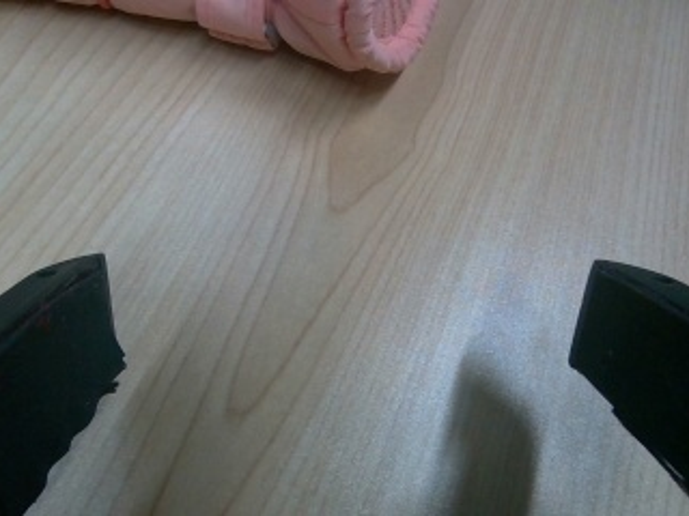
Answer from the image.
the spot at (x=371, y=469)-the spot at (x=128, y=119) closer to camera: The spot at (x=371, y=469)
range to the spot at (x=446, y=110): 6 inches
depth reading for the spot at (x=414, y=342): 4 inches
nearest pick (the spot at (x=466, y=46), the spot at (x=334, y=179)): The spot at (x=334, y=179)
